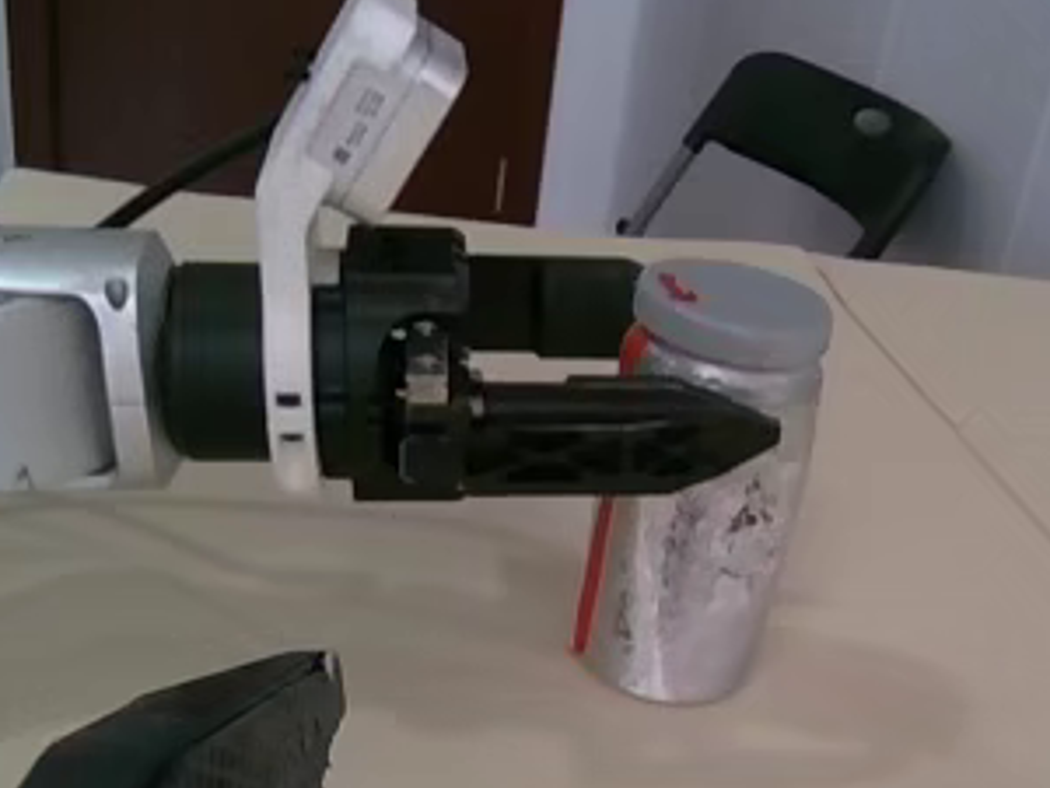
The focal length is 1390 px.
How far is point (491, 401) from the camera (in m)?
0.30
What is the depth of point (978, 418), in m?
0.61
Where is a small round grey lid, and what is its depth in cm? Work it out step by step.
Location: (726, 313)
Edges: (635, 295), (827, 334)
Size in the image = √((827 − 635)² + (334 − 295)²) = 196 px
Actual size ≈ 4.8 cm
Depth = focal length × actual size ÷ size in the image = 1390 × 4.8 ÷ 196 = 34.0 cm
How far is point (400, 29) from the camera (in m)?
0.28
